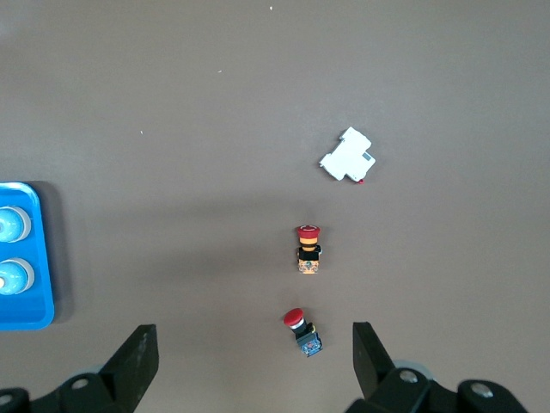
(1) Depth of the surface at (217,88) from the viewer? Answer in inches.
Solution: 21.5 in.
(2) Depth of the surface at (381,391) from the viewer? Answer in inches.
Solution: 3.9 in.
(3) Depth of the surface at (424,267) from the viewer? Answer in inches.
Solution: 22.6 in.
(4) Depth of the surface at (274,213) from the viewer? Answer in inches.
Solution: 22.5 in.
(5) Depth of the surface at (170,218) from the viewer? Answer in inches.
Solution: 22.9 in.
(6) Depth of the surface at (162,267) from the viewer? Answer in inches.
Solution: 23.4 in.
